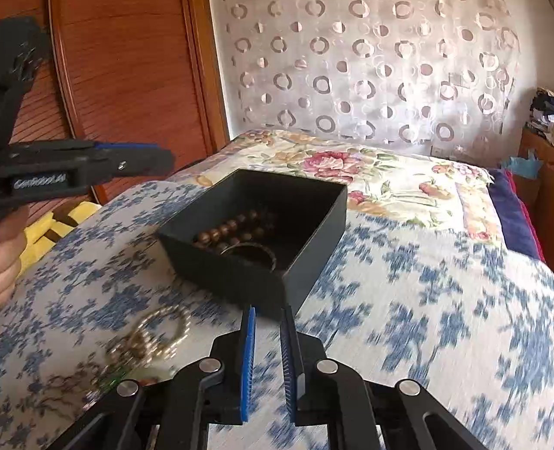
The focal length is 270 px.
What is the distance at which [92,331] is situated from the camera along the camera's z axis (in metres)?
0.192

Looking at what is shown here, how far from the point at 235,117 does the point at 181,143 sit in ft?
4.038

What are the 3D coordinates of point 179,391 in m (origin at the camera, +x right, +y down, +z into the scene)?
(-0.027, 0.045, 0.059)

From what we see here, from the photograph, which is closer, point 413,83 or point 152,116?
point 152,116

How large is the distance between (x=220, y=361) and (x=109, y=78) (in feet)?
3.609

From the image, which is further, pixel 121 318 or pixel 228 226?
pixel 228 226

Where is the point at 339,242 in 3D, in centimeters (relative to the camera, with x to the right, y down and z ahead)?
(6.3, 1.8, 26.5)

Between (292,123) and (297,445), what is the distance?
2.239 meters

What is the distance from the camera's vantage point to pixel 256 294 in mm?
185

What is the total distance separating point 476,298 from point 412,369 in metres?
0.098

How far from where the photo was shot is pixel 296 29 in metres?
1.633

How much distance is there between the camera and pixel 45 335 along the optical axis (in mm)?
184

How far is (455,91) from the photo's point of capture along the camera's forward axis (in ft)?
4.615

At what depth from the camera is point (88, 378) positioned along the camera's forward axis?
0.498 feet

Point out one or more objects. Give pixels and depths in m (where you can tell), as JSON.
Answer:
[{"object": "black open box", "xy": [302, 251], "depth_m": 0.172}, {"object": "wooden wardrobe", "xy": [116, 65], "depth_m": 0.762}, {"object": "pearl bracelet", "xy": [159, 333]}, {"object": "blue-flowered cloth", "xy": [419, 324], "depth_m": 0.175}, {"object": "dark bangle", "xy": [250, 253]}, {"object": "brown wooden bead bracelet", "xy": [224, 229]}]

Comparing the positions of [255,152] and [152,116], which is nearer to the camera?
[152,116]

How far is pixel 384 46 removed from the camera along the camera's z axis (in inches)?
58.01

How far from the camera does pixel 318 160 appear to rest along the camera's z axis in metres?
1.191
